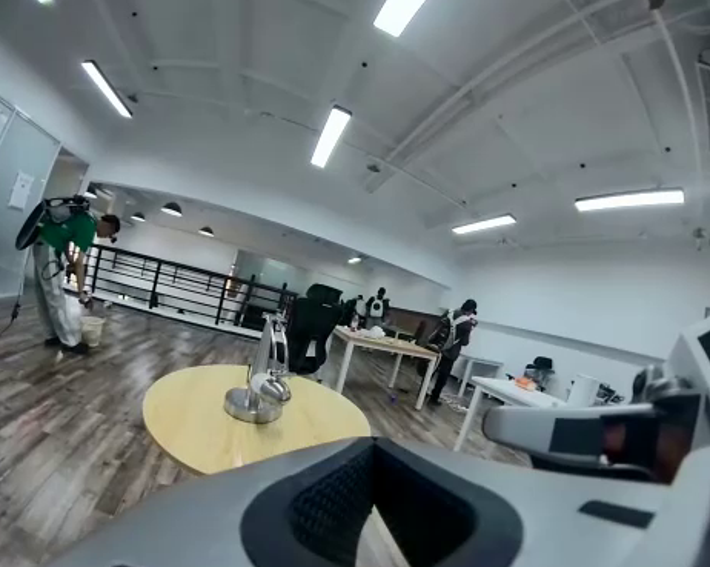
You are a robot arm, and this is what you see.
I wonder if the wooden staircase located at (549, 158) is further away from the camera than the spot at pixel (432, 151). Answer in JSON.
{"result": null}
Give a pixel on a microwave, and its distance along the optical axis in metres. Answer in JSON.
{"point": null, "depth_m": null}
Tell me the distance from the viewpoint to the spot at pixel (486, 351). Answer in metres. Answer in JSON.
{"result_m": 4.11}
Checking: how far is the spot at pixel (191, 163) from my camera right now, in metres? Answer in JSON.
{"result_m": 3.62}
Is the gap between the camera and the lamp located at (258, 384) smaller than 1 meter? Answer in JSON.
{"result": true}
